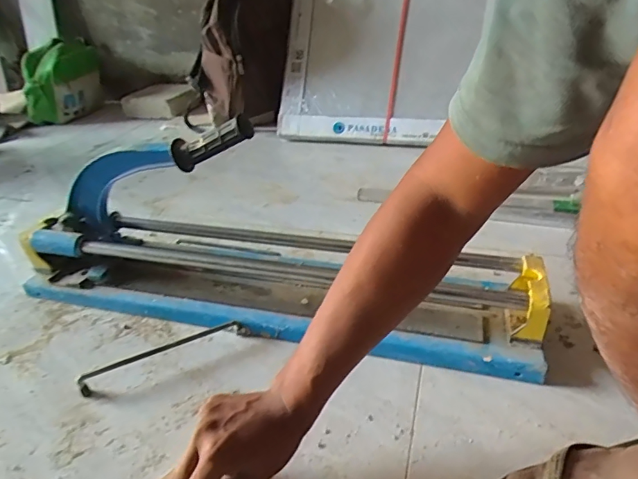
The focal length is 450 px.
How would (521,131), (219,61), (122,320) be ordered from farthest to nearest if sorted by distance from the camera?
(219,61) → (122,320) → (521,131)

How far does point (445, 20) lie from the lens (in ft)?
3.996

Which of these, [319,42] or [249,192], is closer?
[249,192]

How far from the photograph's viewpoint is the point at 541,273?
0.576m

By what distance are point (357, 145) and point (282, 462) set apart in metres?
1.006

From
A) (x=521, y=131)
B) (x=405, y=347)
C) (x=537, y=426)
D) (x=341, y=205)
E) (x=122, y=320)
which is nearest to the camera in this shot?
(x=521, y=131)

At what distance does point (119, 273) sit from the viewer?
0.729m

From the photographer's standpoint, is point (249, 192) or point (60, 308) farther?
point (249, 192)

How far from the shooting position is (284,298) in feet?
2.224

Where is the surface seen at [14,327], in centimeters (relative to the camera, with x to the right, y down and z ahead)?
(-47.3, 13.7, 69.9)

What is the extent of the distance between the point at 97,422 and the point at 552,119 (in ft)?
1.844

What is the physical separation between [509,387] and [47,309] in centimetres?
70.4

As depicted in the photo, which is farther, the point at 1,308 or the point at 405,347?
the point at 1,308

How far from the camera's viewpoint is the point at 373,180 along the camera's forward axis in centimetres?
108.5

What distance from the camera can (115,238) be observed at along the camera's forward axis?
2.532 ft

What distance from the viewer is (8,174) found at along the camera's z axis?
1329mm

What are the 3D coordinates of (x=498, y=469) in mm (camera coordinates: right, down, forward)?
(185, 236, 463)

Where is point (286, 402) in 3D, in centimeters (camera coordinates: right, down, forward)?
(-3.0, 15.1, 41.9)

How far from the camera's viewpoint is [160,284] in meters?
0.713

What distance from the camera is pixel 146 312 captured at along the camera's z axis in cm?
69.3

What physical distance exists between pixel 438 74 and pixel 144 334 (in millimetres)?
1015

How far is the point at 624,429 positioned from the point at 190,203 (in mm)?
884

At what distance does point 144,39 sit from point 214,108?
69.6 cm
